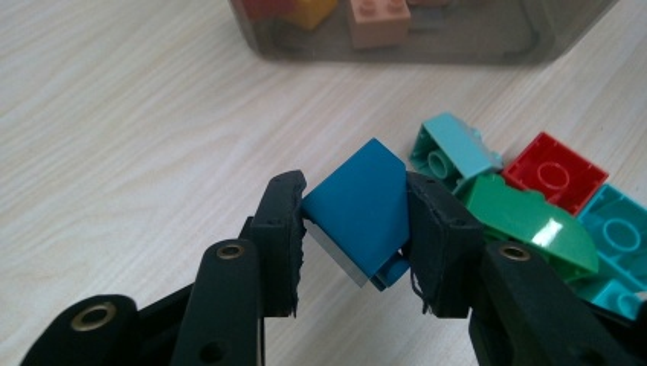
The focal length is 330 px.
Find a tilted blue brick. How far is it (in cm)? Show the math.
Pixel: (359, 214)
Endpoints: (333, 173), (401, 246)
Size in the image = sqrt((401 - 333)**2 + (246 - 173)**2) = 100 px
Physical size ~ 3.3 cm
Distance = focal length * physical size / size in the image = 330 * 3.3 / 100 = 10.9 cm
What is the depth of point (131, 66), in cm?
21.1
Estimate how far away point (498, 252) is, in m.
0.07
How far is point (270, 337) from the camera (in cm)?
13.8
